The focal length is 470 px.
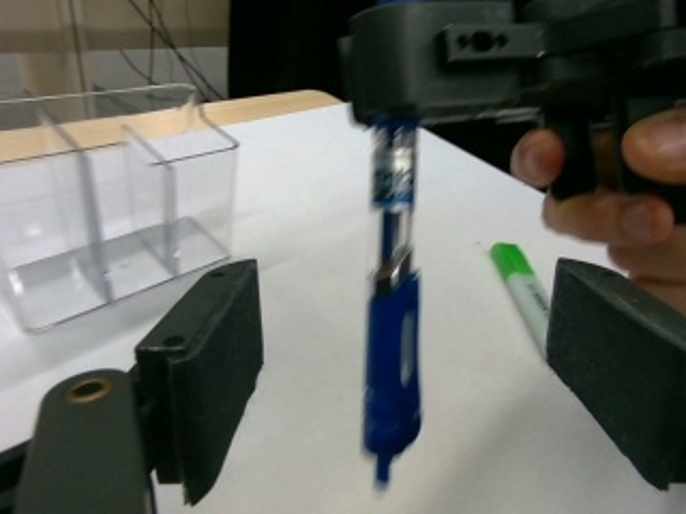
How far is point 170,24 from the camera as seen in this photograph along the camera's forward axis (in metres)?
1.551

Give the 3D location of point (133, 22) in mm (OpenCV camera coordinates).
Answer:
(-685, -773, 1562)

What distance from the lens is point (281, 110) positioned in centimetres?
60.8

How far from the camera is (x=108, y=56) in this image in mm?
1734

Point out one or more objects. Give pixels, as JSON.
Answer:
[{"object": "clear organizer", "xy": [84, 193]}]

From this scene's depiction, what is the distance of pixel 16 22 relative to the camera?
142.4 cm

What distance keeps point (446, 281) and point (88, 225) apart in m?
0.240

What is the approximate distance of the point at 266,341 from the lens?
0.917 feet

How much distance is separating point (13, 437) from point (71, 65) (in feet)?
5.434

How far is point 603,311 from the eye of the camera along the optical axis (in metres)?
0.079

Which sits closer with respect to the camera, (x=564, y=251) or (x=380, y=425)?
(x=380, y=425)

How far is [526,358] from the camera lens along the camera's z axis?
30.4cm

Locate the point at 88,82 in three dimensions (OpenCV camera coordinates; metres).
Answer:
(-0.841, -0.581, 1.585)

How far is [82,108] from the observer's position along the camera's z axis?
263 millimetres

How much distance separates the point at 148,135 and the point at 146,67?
1641mm

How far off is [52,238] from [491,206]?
0.376 metres

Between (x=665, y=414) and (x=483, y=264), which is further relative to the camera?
(x=483, y=264)

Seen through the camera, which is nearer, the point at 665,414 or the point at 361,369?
the point at 665,414
